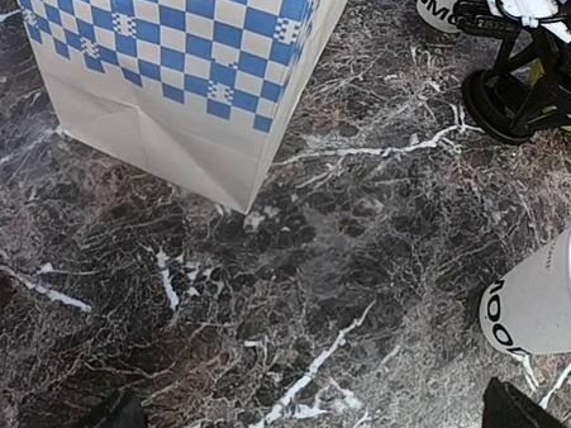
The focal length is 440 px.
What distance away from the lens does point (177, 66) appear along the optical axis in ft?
0.582

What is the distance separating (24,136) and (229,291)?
19.4cm

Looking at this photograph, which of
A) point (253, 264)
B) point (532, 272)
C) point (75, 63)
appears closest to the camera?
point (75, 63)

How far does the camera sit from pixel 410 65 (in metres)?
0.387

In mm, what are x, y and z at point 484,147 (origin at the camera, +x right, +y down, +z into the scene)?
(181, -59, 364)

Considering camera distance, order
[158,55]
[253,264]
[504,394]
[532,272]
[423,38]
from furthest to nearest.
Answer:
[423,38], [253,264], [532,272], [158,55], [504,394]

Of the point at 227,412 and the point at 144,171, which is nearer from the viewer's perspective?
the point at 227,412

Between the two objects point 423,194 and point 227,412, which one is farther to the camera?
point 423,194

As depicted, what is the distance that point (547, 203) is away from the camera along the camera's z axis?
354 mm

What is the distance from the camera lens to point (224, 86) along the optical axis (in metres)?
0.181

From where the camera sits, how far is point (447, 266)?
30.9 centimetres

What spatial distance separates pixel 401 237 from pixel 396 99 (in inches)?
5.14

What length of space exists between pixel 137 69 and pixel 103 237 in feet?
0.422

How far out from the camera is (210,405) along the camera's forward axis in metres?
0.243

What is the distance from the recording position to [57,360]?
0.768 ft

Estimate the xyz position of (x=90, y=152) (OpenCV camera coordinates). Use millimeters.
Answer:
(-142, -43, 292)

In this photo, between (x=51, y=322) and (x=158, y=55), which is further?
(x=51, y=322)

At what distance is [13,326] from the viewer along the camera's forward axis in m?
0.235

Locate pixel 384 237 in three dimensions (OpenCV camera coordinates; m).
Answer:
(0.071, 0.017, 0.309)

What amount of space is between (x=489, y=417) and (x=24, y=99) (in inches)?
14.14

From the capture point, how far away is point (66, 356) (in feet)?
0.775

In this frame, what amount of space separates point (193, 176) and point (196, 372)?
0.400 feet

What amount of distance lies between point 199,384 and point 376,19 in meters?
0.370
